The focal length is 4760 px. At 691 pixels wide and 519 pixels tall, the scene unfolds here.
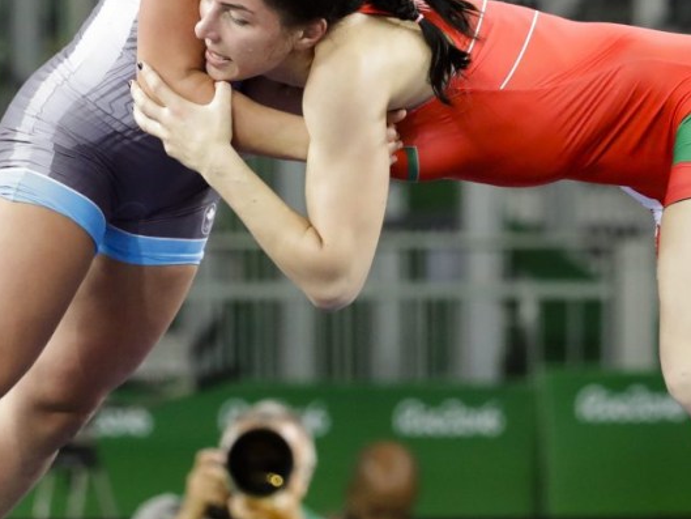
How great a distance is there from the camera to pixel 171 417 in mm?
12806

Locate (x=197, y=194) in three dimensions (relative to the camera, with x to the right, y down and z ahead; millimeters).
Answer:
(-242, -107, 7820)

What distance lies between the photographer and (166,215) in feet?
25.5

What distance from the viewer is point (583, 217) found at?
52.6 feet

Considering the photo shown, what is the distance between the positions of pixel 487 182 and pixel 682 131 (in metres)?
0.35

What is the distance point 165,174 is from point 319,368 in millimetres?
6689

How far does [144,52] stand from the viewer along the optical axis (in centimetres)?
735

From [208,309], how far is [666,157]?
622 centimetres

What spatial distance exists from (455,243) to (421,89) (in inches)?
251

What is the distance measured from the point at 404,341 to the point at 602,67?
6.66 metres

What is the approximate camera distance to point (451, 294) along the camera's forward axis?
13695 mm

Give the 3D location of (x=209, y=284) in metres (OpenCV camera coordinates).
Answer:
(-0.39, 0.07, 13.77)

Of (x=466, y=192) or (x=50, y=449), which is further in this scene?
(x=466, y=192)

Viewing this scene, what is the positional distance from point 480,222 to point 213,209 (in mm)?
6476

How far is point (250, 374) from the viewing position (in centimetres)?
1404

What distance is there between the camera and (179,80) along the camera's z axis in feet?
23.9

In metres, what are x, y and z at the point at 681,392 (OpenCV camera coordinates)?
(0.52, 0.21, 7.34)

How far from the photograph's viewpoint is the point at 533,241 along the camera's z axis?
44.3 ft

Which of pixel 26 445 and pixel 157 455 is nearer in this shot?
pixel 26 445

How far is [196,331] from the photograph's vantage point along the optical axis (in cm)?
1374
